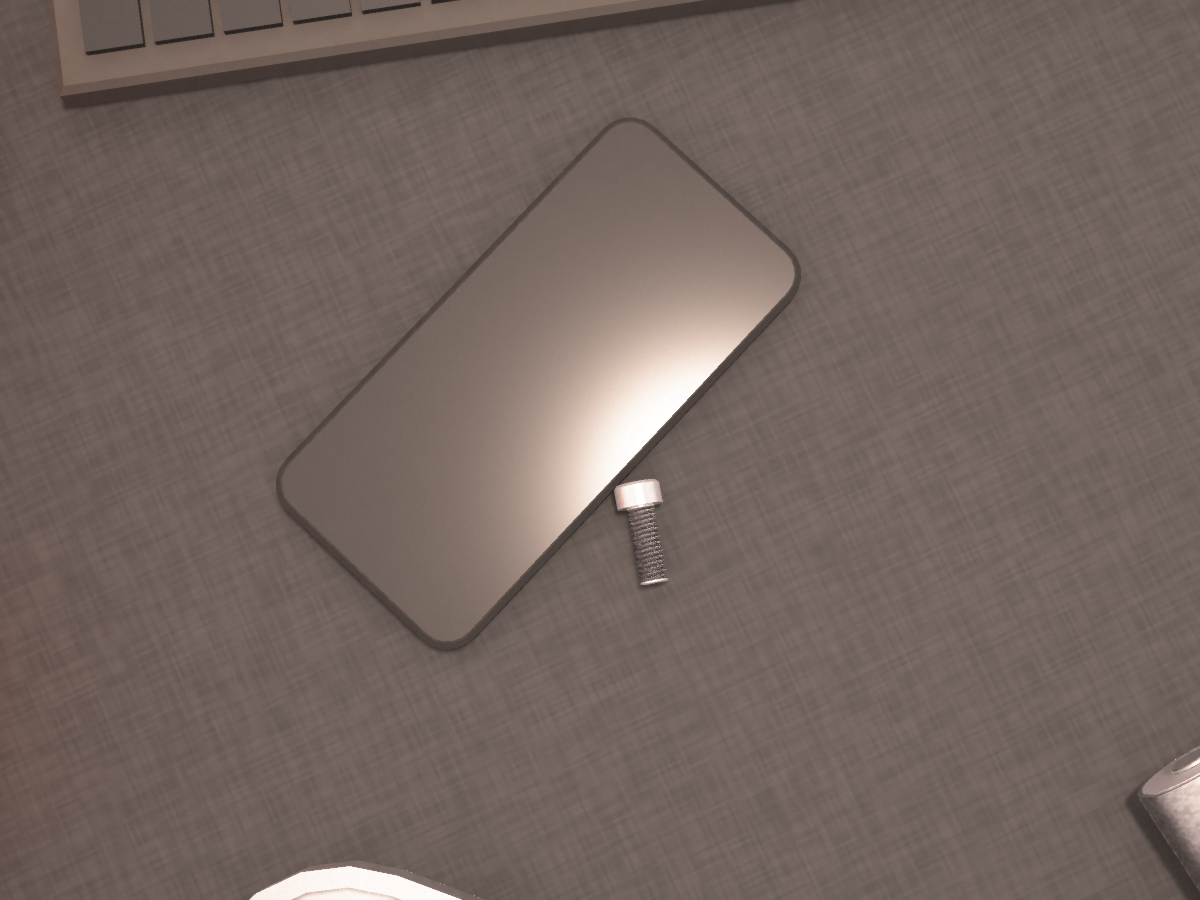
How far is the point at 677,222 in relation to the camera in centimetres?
49.7

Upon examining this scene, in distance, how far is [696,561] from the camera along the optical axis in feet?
1.622

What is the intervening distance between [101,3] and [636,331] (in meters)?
0.171

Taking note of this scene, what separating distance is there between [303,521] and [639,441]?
9.3 cm

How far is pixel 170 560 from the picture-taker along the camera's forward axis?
1.624 feet

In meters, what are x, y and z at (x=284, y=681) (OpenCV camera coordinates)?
(-0.085, 0.062, 0.491)

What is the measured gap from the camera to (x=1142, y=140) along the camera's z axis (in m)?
0.508

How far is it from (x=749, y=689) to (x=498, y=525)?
8.1cm

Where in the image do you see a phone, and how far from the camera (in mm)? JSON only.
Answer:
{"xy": [538, 382], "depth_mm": 492}

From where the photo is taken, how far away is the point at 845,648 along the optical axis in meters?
0.492

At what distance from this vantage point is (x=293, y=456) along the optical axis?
0.490 metres

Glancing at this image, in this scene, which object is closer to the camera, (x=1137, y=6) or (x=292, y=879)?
(x=292, y=879)

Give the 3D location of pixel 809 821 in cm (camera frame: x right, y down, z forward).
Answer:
(5.6, 9.9, 48.6)

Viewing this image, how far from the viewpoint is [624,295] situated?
19.49 inches

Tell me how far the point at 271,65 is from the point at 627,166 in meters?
0.102

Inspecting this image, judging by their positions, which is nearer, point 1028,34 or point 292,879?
point 292,879

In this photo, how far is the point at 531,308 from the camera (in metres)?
0.495
